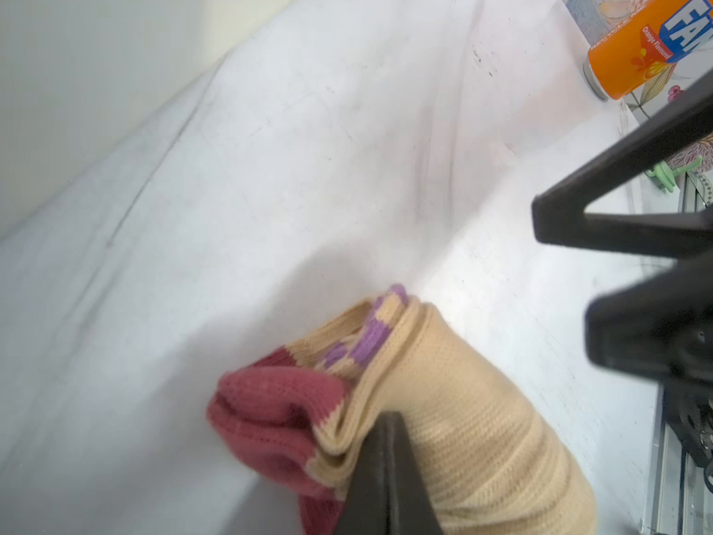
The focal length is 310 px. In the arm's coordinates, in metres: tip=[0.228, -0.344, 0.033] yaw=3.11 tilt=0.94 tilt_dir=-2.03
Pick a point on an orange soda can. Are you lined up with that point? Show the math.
Orange soda can: at (683, 18)
Spot straight below the gripper: (348, 425)
Error right in the picture: about 0.282 m
Error up in the picture: about 0.307 m
Picture right, in the arm's axes = (cos(yaw), sin(yaw)) = (cos(3.11), sin(3.11)) = (-1.000, 0.032)
Picture up, in the arm's axes = (-sin(yaw), cos(yaw)) = (-0.032, -1.000)
Move = error right * picture right + error up * picture up = 0.282 * (-1.000, 0.032) + 0.307 * (-0.032, -1.000) = (-0.292, -0.298) m
Target = tip + move = (0.228, -0.344) + (-0.292, -0.298) = (-0.064, -0.642) m
Length of the move = sqrt((-0.292)^2 + (-0.298)^2) = 0.417 m
Lined up (within 0.02 m)? 0.417 >= 0.02, so no
